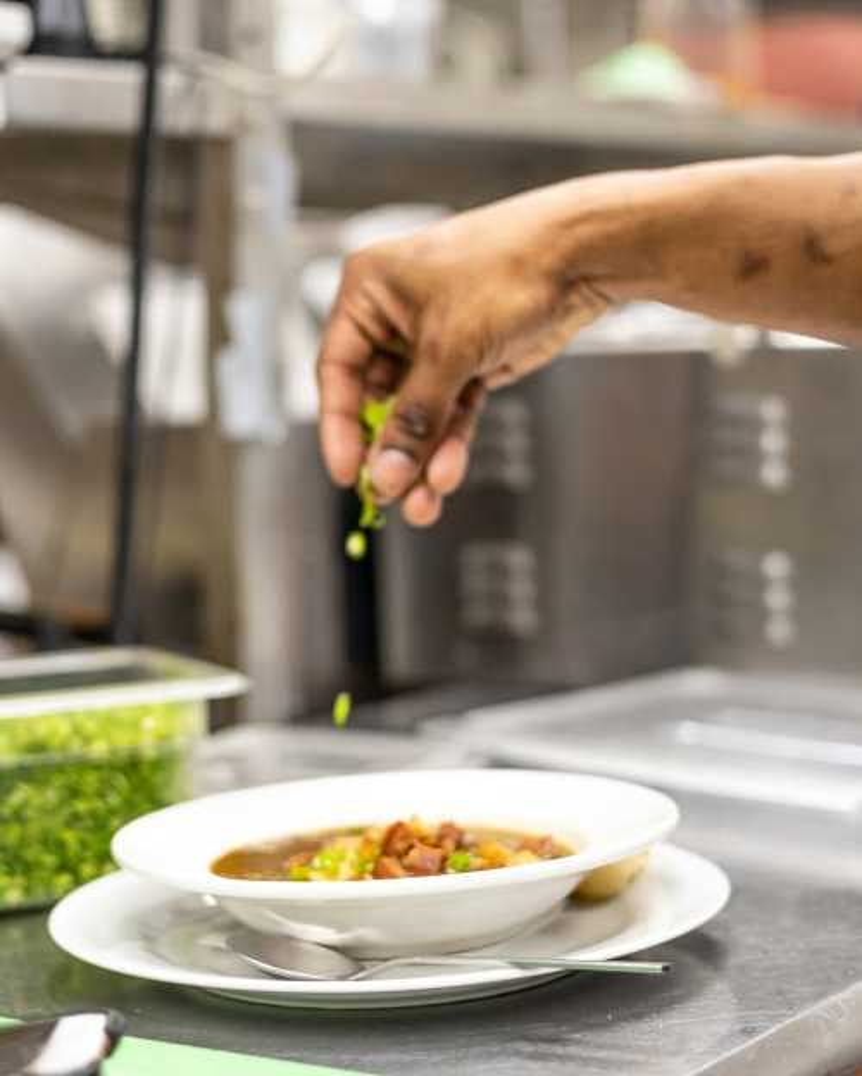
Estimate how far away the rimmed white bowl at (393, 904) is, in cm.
128.0
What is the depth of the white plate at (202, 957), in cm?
126.1
